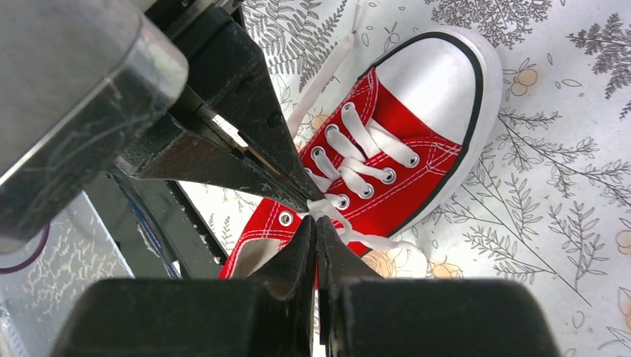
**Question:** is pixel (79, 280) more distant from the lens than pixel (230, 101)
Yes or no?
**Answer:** yes

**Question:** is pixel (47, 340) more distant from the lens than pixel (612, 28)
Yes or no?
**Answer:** yes

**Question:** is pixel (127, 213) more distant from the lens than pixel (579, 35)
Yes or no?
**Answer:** yes

